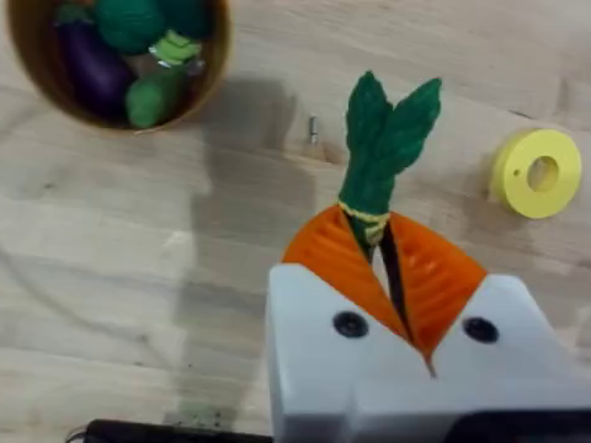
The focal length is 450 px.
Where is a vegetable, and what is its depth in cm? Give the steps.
Position in the image: (102, 78)
Edge pixels: (69, 79), (110, 49)
Size in the image = √((110 − 69)² + (79 − 49)²) = 51 px
True size ≈ 3.9 cm
Depth = focal length × true size ÷ size in the image = 450 × 3.9 ÷ 51 = 34.4 cm
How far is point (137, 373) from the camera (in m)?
0.41
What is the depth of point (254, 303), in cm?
42.7
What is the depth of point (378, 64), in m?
0.42
